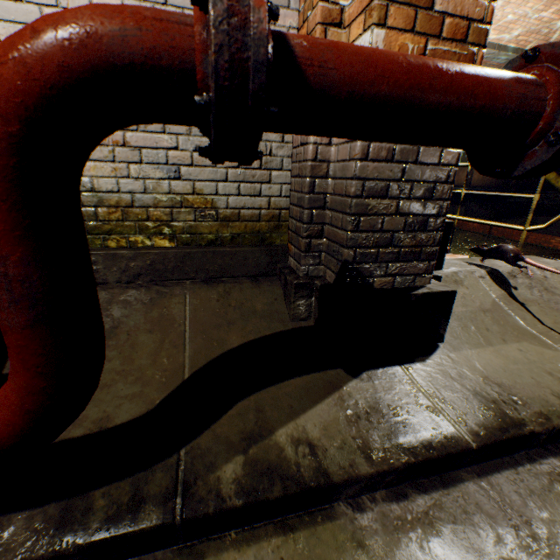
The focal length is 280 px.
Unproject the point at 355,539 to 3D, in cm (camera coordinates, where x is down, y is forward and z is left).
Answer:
(93, 101, -27)

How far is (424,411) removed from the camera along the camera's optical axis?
1.41 meters

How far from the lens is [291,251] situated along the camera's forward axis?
2090 millimetres

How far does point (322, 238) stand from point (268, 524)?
148 cm

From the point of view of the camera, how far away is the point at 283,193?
2.11 m

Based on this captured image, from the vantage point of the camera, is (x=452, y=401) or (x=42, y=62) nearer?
(x=42, y=62)

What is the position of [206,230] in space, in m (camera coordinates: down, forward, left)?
(-0.36, 2.06, 0.54)

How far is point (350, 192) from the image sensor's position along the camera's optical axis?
153 cm

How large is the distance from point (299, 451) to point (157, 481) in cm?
56

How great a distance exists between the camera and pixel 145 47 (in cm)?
56

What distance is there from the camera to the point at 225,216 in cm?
206

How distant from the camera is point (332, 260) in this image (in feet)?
5.88

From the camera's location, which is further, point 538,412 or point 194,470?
point 538,412

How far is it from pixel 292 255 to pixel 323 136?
1299mm

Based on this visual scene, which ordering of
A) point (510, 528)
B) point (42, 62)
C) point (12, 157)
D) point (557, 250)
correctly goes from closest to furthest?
point (42, 62) → point (12, 157) → point (510, 528) → point (557, 250)

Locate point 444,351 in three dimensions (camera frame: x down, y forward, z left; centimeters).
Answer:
(47, 185, -108)

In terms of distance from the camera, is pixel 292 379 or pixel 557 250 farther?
pixel 557 250

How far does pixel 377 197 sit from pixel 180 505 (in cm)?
164

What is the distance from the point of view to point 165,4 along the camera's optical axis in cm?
157

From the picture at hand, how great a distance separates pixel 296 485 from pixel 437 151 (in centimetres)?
177

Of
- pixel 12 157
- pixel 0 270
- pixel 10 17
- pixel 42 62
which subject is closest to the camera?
pixel 42 62

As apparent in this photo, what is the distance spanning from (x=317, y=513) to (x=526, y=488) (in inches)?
36.3

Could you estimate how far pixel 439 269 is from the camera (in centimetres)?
256
